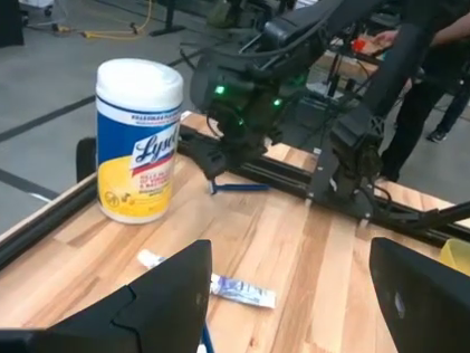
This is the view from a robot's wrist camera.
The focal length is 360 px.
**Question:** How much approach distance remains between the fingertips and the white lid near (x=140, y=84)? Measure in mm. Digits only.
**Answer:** 345

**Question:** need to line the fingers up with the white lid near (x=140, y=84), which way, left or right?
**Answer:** left

